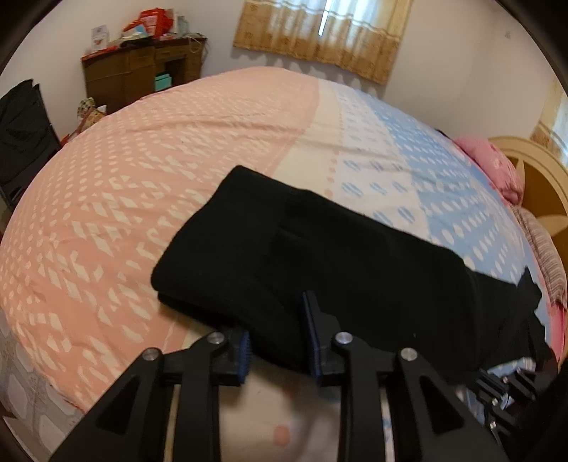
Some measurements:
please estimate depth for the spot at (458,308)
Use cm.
14.9 cm
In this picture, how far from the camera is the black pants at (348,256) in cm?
15.3 cm
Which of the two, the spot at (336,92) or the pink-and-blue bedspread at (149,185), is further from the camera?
the spot at (336,92)
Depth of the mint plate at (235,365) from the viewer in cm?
not in view
